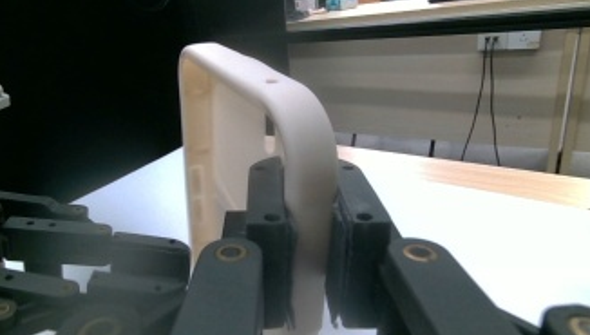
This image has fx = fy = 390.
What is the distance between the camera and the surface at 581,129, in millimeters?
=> I'd say 1316 millimeters.
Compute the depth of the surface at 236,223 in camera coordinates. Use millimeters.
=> I'd estimate 87 millimeters.
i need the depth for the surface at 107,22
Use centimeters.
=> Depth: 132.4 centimeters.
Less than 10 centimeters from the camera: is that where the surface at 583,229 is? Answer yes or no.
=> no
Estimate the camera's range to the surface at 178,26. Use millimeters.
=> 1553 millimeters.
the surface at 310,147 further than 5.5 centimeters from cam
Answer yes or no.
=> yes
